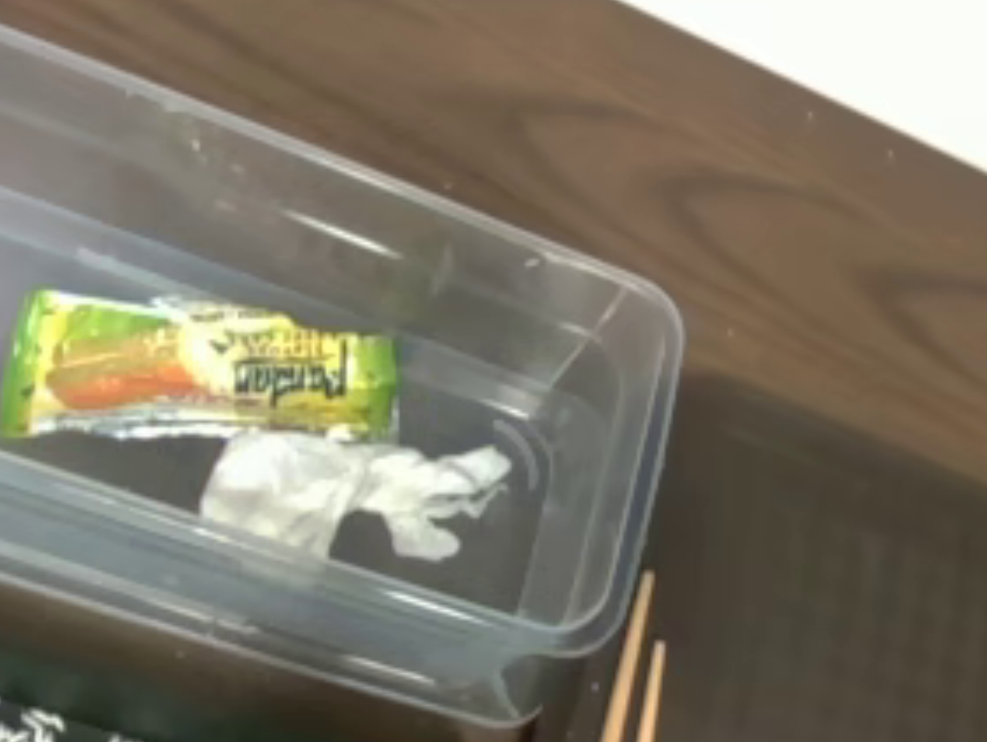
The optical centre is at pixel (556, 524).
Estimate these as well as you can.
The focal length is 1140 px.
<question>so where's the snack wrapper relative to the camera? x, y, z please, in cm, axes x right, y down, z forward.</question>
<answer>[-13.4, -5.7, 41.0]</answer>
